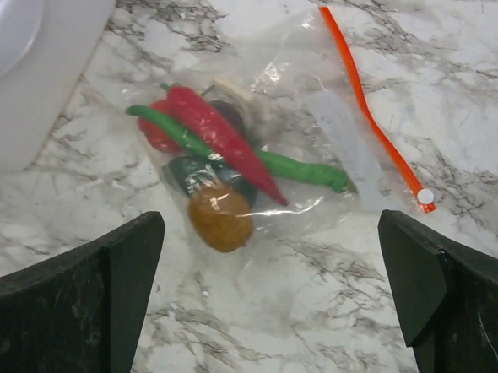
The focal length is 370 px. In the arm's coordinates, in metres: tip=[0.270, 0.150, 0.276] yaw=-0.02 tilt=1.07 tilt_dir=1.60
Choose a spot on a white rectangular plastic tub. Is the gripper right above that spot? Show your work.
White rectangular plastic tub: pixel (11, 88)
Where the gripper would land: (299, 233)
Gap right in the picture ~ -0.270 m
Gap up in the picture ~ 0.136 m
Picture right, in the arm's axes = (cos(yaw), sin(yaw)) = (cos(-0.02), sin(-0.02)) = (1.000, -0.020)
Picture up, in the arm's axes = (-sin(yaw), cos(yaw)) = (0.020, 1.000)
Move = gap right * picture right + gap up * picture up = -0.270 * (1.000, -0.020) + 0.136 * (0.020, 1.000) = (-0.267, 0.141) m
New position = tip + move = (0.270, 0.150) + (-0.267, 0.141) = (0.003, 0.291) m
Distance to move = sqrt((-0.267)**2 + 0.141**2) = 0.302 m
Lined up (within 0.02 m)? 0.302 >= 0.02, so no
